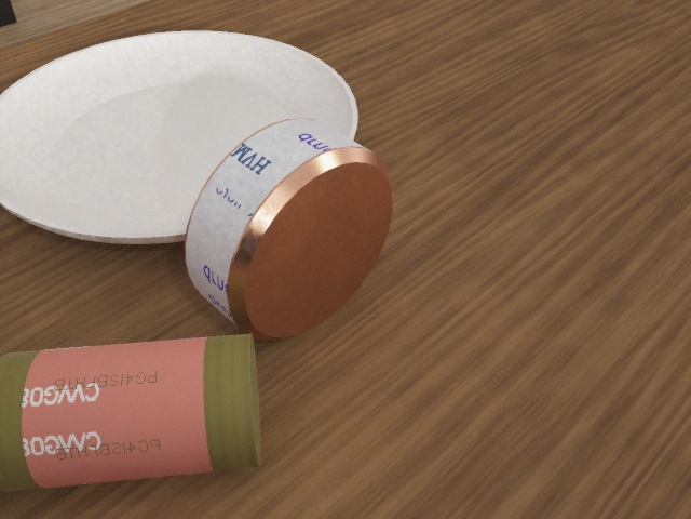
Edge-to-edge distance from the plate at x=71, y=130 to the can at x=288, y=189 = 1.7 cm
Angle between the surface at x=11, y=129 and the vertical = 57°
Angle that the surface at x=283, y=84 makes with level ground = 23°
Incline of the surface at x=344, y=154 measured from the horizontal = 47°
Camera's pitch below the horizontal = 44°
